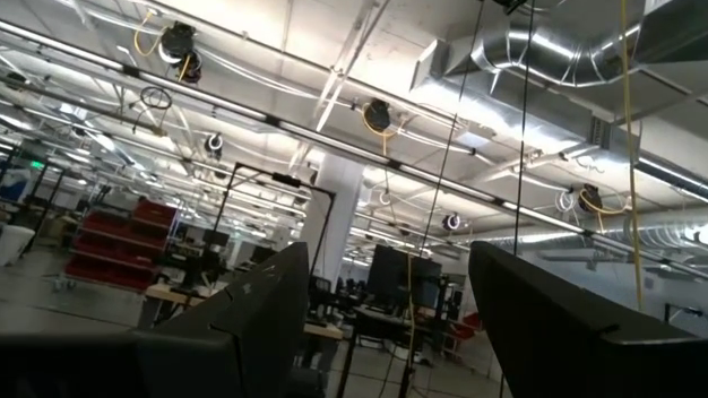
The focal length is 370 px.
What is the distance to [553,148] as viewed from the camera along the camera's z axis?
10.545 ft

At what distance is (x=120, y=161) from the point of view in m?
5.57

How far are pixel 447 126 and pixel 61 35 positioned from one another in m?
4.35

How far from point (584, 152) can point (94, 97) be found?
19.101 ft

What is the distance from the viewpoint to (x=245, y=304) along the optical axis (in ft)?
0.23

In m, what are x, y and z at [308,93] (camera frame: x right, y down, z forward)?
(-0.494, -1.142, 3.968)

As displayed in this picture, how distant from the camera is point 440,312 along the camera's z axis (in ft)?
8.74

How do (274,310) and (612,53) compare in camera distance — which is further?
(612,53)

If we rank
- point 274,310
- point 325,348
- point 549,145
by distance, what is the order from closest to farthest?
point 274,310 → point 325,348 → point 549,145

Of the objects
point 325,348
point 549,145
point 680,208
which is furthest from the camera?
point 680,208

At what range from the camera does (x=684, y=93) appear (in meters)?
2.68

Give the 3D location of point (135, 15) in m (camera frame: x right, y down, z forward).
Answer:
(-2.126, -1.785, 3.540)

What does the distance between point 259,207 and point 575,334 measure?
5476 millimetres

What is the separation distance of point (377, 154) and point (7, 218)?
544.2cm

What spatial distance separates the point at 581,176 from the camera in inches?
169.86

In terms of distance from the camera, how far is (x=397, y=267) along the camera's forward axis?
2701 millimetres

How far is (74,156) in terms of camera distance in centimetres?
542.3

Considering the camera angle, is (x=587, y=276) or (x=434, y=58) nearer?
(x=434, y=58)

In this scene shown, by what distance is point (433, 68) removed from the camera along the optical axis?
2.66m

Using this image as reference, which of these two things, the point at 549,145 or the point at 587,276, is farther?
the point at 587,276

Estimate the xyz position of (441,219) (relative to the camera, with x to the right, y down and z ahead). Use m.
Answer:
(1.414, 0.338, 5.911)

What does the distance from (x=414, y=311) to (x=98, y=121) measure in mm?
5255

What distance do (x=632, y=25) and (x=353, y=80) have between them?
2132mm
